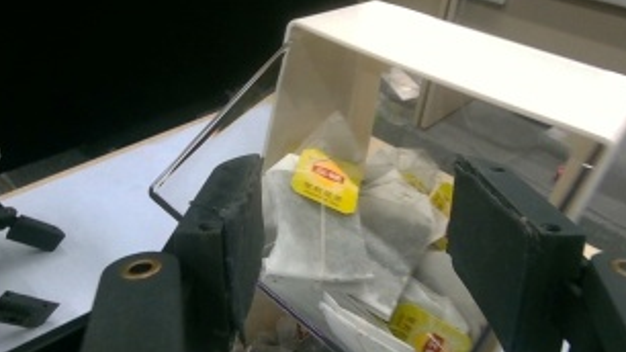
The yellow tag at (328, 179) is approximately 1.1 in in width.
